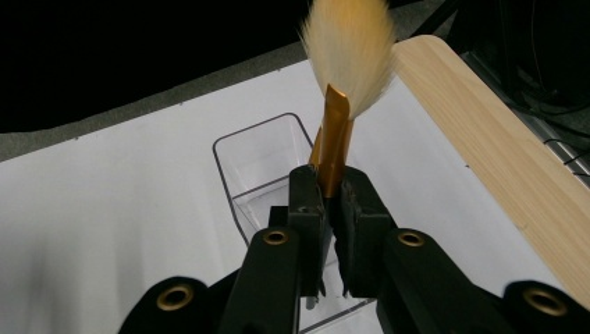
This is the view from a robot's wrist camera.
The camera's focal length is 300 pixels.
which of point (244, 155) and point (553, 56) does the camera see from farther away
Point (553, 56)
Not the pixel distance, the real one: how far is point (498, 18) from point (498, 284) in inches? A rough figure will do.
Approximately 45 in
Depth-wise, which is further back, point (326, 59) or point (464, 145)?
Point (464, 145)
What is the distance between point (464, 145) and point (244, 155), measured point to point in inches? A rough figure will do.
Approximately 10 in
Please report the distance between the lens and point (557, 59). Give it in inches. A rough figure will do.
Approximately 40 in
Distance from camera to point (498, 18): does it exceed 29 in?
Yes
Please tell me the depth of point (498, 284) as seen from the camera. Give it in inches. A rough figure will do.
Approximately 9 in
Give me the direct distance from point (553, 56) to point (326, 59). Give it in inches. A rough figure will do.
Approximately 52 in
